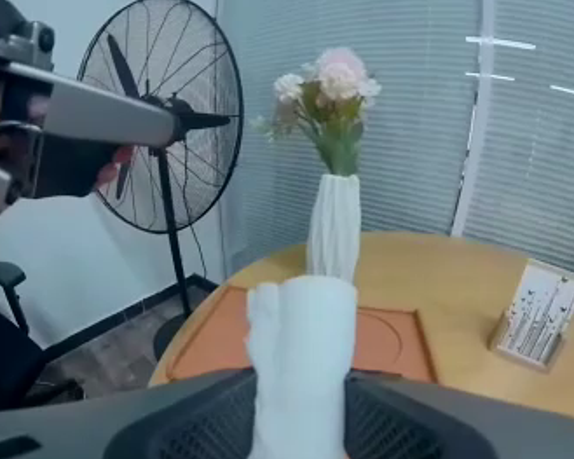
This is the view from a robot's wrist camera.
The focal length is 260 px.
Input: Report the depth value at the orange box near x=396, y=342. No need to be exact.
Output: 24 centimeters
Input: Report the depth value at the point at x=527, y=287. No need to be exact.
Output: 29 centimeters
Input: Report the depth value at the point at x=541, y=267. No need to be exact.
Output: 28 centimeters
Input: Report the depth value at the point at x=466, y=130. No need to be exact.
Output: 65 centimeters
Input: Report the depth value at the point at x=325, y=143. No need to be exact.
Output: 32 centimeters
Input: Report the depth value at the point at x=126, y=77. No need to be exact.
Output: 76 centimeters
